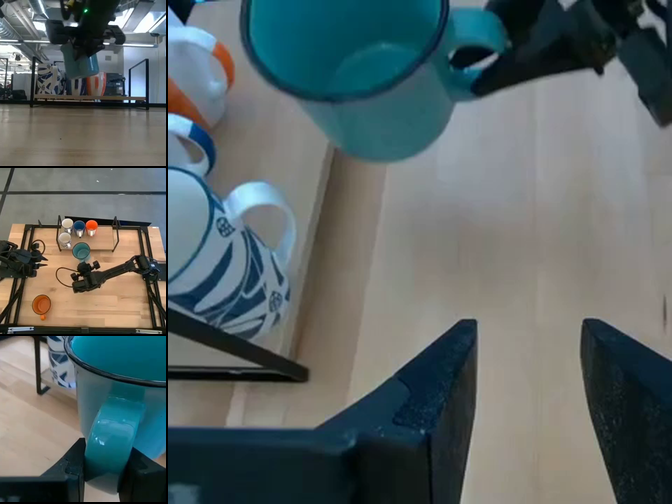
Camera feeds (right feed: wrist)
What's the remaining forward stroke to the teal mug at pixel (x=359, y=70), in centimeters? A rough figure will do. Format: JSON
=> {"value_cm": 20}
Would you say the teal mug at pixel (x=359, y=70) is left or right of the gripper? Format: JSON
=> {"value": "left"}
